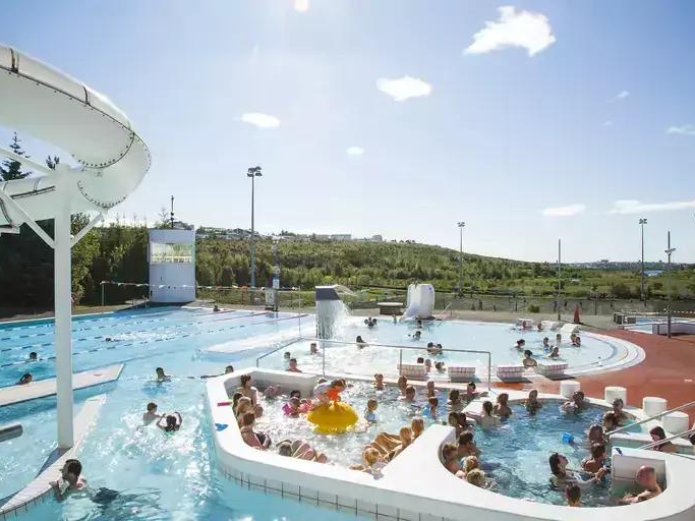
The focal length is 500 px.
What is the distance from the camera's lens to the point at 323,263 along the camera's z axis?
6724 cm

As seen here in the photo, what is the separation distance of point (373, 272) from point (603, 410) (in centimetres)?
4990

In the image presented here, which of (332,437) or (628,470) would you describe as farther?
(332,437)

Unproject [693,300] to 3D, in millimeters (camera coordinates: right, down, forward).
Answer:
(21034, 2450, 30627)

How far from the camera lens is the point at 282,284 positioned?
4533cm

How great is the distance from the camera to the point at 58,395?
7.09 metres

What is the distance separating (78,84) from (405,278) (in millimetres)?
52078

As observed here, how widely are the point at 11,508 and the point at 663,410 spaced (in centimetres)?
1005

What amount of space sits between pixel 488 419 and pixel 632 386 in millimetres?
4813

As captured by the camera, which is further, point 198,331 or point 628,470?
point 198,331

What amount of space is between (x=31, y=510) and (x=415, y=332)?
1611 cm

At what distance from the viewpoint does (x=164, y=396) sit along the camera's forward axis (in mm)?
11674

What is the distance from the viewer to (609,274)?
69.6 m

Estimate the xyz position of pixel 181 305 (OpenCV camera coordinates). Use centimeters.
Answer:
(-942, 258, 2852)

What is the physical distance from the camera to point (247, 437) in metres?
7.59

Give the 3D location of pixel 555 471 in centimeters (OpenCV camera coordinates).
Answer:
(280, 285, 679)

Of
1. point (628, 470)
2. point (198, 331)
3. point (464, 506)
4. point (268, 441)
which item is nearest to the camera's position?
point (464, 506)

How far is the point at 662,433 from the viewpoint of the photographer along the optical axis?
7.53 meters

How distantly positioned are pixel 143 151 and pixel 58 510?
4706mm

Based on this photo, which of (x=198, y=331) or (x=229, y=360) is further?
(x=198, y=331)

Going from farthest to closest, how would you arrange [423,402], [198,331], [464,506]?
1. [198,331]
2. [423,402]
3. [464,506]

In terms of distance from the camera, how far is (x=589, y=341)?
18433mm

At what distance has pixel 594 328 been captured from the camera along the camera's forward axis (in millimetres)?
20734
